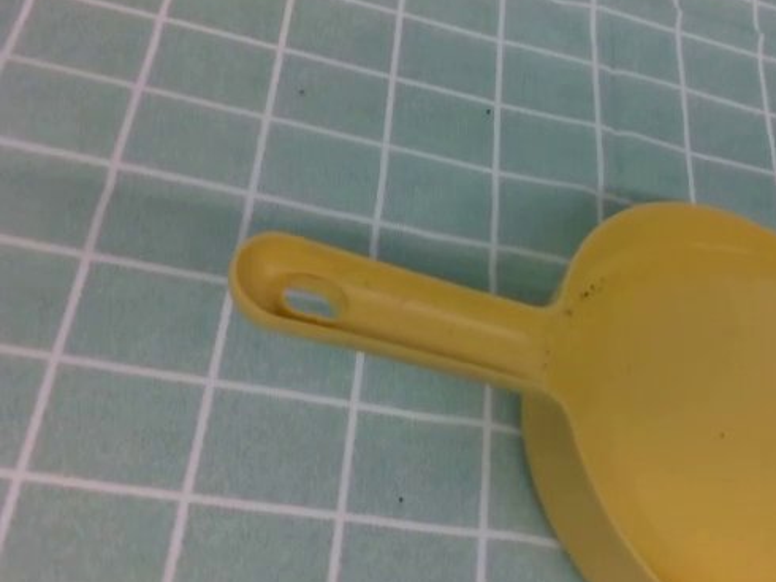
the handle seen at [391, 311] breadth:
3.0 cm
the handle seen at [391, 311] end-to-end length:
10.9 cm
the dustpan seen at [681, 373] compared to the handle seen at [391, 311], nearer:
The handle
